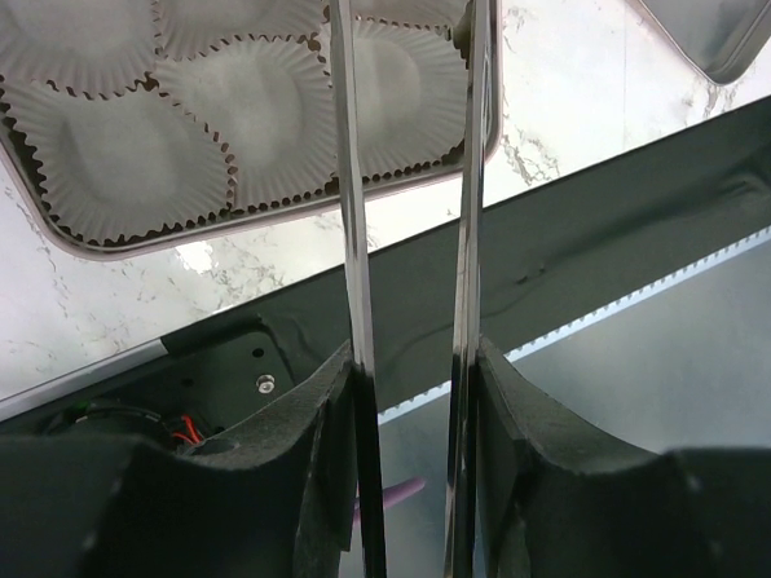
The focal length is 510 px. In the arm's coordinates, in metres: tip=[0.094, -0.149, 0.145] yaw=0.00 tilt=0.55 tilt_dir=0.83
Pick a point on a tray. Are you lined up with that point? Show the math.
Tray: pixel (18, 162)
Where the gripper would land: (316, 201)
Gap right in the picture: about -0.107 m
Gap up in the picture: about 0.044 m
Picture right, in the arm's axes = (cos(yaw), sin(yaw)) = (cos(0.00), sin(0.00)) = (1.000, 0.000)
Picture up, in the arm's axes = (-sin(yaw), cos(yaw)) = (0.000, 1.000)
Move = gap right * picture right + gap up * picture up = -0.107 * (1.000, 0.000) + 0.044 * (0.000, 1.000) = (-0.107, 0.044) m
Goal = tip + move = (0.094, -0.149) + (-0.107, 0.044) = (-0.013, -0.105) m
Length of the move = sqrt((-0.107)^2 + 0.044^2) = 0.116 m
Lined up (within 0.02 m)? 0.116 >= 0.02, so no
